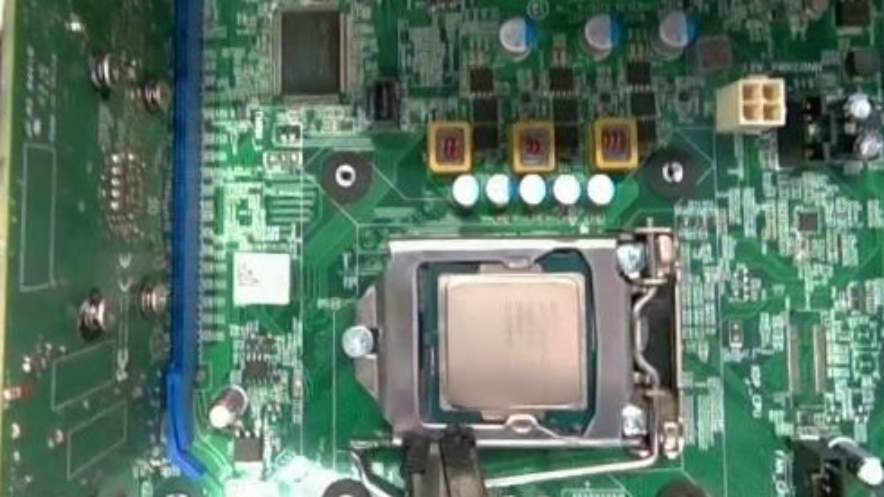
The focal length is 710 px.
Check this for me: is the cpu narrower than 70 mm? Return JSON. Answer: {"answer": true}
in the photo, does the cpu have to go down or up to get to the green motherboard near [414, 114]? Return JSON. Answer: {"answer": "up"}
